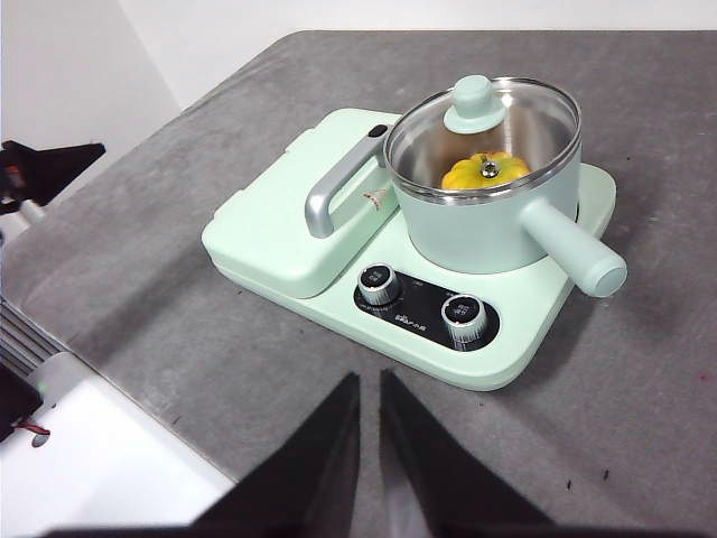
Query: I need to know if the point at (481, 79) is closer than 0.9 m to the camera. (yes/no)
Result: Yes
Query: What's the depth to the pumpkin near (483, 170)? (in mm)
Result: Approximately 413 mm
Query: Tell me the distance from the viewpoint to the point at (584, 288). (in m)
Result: Approximately 0.335 m
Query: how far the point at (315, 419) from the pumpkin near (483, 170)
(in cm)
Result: Approximately 35.0 cm
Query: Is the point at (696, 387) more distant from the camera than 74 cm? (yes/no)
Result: No
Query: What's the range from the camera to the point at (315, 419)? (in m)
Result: Approximately 0.096 m
